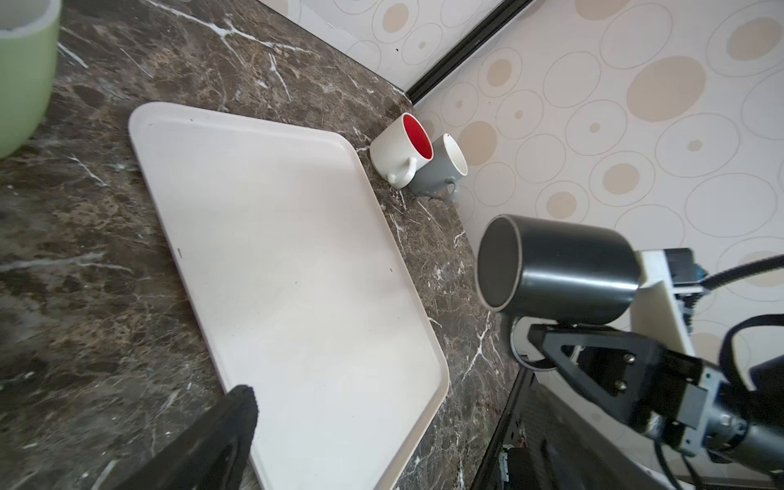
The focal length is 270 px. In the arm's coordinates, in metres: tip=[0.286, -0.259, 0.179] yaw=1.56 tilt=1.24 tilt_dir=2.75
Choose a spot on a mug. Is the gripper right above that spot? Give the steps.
Mug: pixel (401, 148)
Going straight down, the gripper lands at: (207, 429)
Gap right in the picture ≈ 0.140 m
Gap up in the picture ≈ 0.354 m
Picture right, in the arm's axes = (cos(yaw), sin(yaw)) = (cos(1.56), sin(1.56)) = (0.011, 1.000)
Picture up, in the arm's axes = (-sin(yaw), cos(yaw)) = (-1.000, 0.011)
Move = gap right × picture right + gap up × picture up = 0.140 × (0.011, 1.000) + 0.354 × (-1.000, 0.011) = (-0.352, 0.144) m
Goal = tip + move = (0.286, -0.259) + (-0.352, 0.144) = (-0.066, -0.115) m
Distance to move = √((-0.352)² + 0.144²) = 0.380 m
Lined up (within 0.02 m)? 0.380 ≥ 0.02, so no
